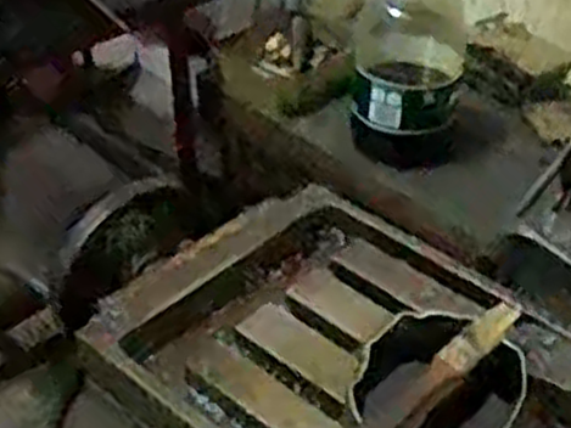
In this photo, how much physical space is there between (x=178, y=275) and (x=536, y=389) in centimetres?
27.9

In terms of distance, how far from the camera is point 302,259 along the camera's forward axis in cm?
76.7

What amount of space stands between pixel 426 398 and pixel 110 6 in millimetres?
1287

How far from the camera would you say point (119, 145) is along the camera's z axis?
2.405 m

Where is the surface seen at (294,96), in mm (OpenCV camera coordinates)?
(18, -223, 1806)

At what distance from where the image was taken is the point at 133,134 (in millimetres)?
2455

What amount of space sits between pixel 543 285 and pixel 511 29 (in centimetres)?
114.7

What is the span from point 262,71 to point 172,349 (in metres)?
1.123

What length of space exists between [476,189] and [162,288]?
3.759ft

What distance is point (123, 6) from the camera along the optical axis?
5.558 feet

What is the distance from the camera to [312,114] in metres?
1.807

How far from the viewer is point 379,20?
1.585 m

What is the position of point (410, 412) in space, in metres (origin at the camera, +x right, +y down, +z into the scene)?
(0.071, 0.113, 0.536)

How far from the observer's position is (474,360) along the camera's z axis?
0.562 meters

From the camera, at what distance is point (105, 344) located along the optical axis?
2.234 ft

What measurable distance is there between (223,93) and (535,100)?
1.922ft

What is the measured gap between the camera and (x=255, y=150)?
6.067 feet

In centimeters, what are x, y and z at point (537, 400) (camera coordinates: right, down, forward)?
(15.4, 11.4, 57.2)
